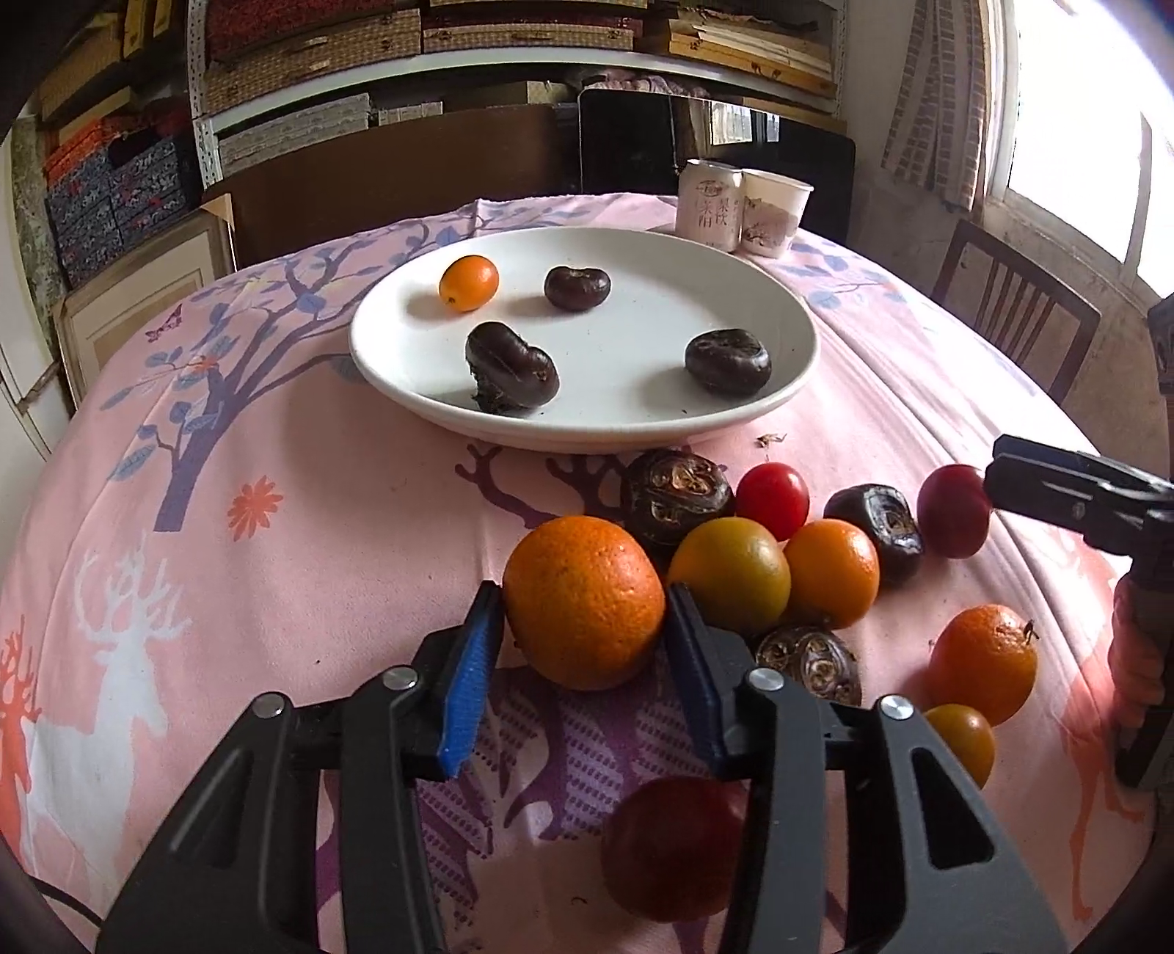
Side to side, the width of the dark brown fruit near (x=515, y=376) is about 0.031 m.
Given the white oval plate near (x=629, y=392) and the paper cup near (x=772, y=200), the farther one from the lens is the paper cup.
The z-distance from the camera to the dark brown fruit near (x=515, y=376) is 0.171 m.
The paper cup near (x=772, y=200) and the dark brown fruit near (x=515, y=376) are 0.348 m apart.
